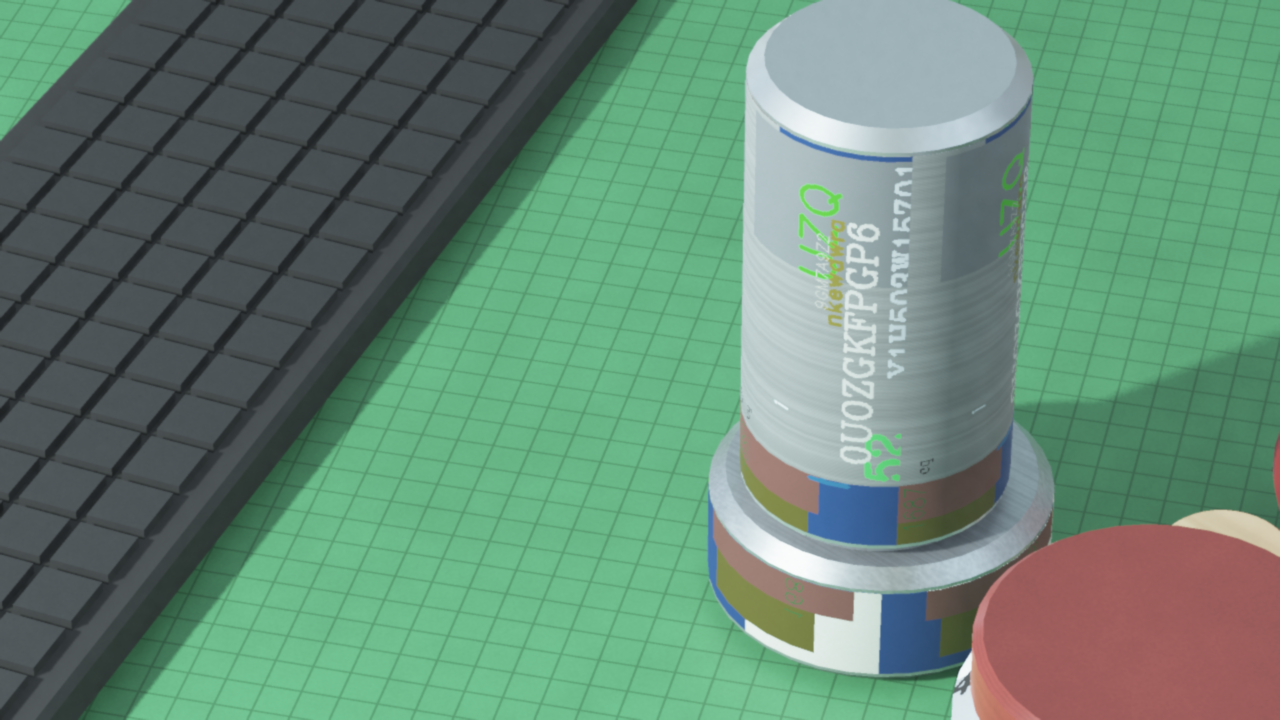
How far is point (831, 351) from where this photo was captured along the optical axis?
1096 mm

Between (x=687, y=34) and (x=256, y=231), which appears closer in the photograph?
(x=256, y=231)

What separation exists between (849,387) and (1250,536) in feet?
0.399

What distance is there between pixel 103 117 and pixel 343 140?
0.068m

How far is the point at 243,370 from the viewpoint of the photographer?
122.2 centimetres

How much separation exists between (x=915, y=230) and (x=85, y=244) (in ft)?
0.942

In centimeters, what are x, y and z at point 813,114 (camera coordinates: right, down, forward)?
(3.9, -5.5, 106.6)

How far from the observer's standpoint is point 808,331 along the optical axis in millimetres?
1096

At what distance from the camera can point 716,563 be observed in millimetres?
1161

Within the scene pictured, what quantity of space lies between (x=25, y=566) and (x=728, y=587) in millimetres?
172

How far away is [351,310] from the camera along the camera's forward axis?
124.8cm

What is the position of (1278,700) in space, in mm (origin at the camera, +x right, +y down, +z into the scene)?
(123, 66, 913)

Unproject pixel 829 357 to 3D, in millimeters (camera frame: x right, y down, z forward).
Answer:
(44, -1, 1097)

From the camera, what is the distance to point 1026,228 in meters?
1.303

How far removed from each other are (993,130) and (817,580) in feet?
0.420

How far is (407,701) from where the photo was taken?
114.3 cm

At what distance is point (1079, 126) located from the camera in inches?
52.90

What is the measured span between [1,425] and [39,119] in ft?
0.476

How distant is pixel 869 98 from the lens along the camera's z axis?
1.070 metres

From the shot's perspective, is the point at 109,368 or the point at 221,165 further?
the point at 221,165

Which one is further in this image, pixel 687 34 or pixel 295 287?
pixel 687 34
